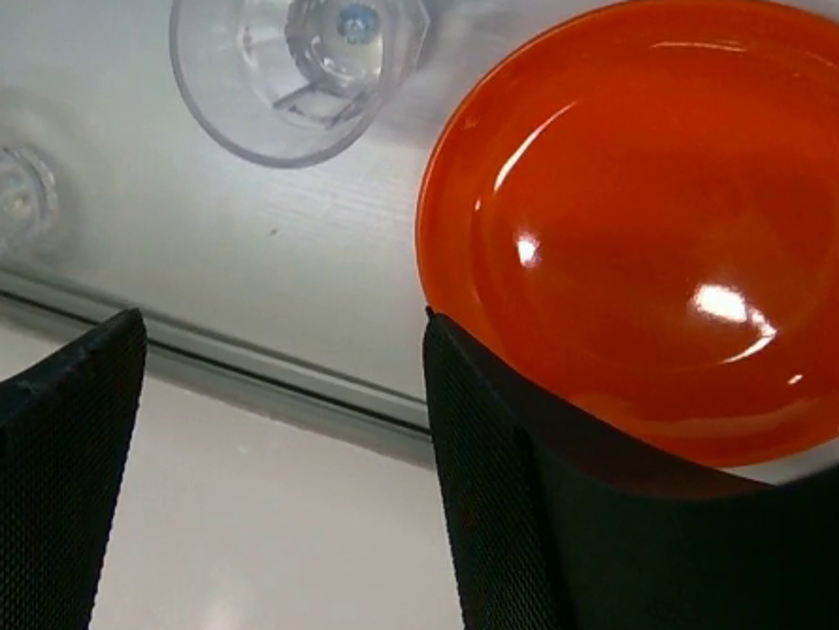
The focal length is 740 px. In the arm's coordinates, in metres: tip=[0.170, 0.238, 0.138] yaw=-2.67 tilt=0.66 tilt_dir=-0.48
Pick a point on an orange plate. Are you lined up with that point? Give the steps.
Orange plate: at (657, 221)
Going straight down, the gripper lands at: (433, 187)
Offset right in the image ≈ 0.068 m
Offset up in the image ≈ -0.007 m
Image right, in the arm's axes = (cos(yaw), sin(yaw)) = (cos(-2.67), sin(-2.67)) = (-0.891, -0.454)
Image up, in the arm's axes = (-sin(yaw), cos(yaw)) = (0.454, -0.891)
Move = offset right × image right + offset up × image up = 0.068 × (-0.891, -0.454) + (-0.007) × (0.454, -0.891) = (-0.064, -0.025) m
Target = tip + move = (0.170, 0.238) + (-0.064, -0.025) = (0.106, 0.213) m
Length of the move = √((-0.064)² + (-0.025)²) = 0.069 m
Lined up (within 0.02 m)? 0.069 ≥ 0.02, so no
